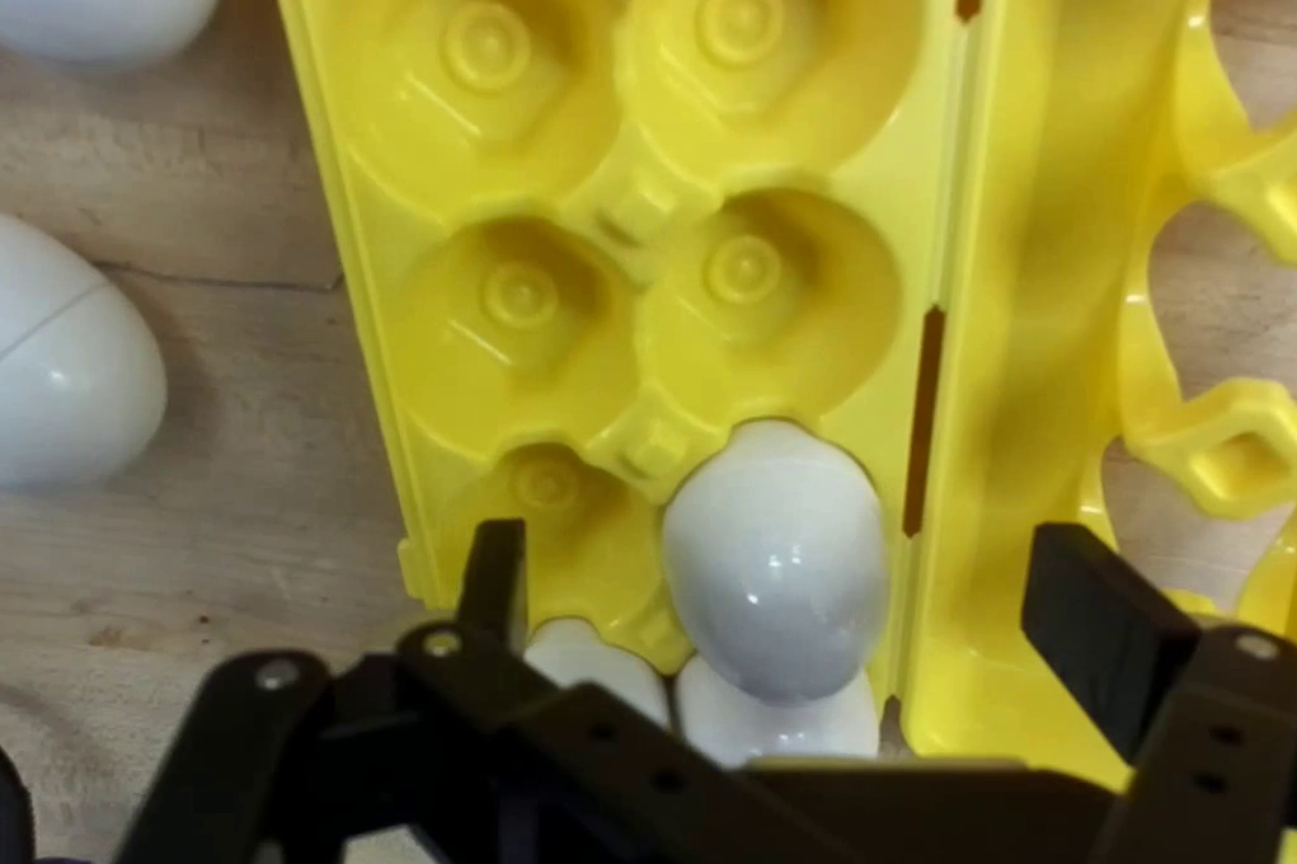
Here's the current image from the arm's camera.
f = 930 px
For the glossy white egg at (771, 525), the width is 1.7 in.
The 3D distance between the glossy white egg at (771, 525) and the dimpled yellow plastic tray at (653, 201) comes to 2.5 in.
